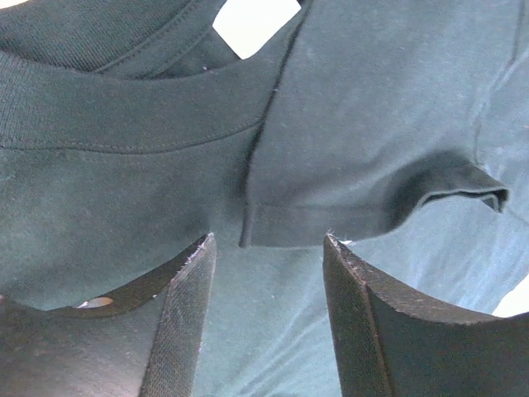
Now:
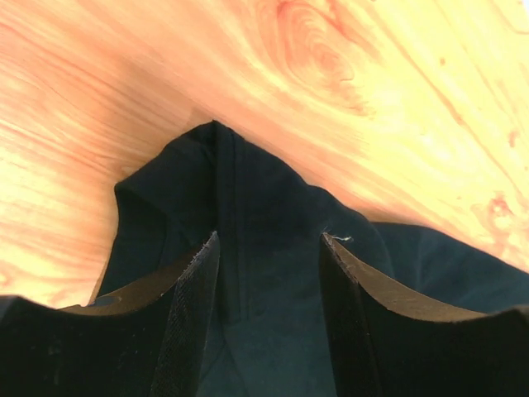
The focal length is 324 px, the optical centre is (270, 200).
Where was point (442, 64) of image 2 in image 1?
out of view
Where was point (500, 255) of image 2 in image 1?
out of view
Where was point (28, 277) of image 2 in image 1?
out of view
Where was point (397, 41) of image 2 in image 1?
out of view
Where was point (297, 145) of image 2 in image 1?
out of view
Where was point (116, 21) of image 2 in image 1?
out of view
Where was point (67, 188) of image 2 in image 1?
out of view
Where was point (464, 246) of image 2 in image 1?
out of view
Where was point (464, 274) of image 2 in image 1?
out of view
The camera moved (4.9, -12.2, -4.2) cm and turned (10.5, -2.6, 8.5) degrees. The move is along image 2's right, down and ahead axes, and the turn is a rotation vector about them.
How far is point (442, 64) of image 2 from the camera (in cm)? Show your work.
Match in image 1: out of view, so can't triangulate
Estimated depth ≈ 24.0 cm
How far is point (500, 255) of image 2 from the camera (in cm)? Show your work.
Match in image 1: out of view, so can't triangulate
Estimated depth ≈ 37.2 cm
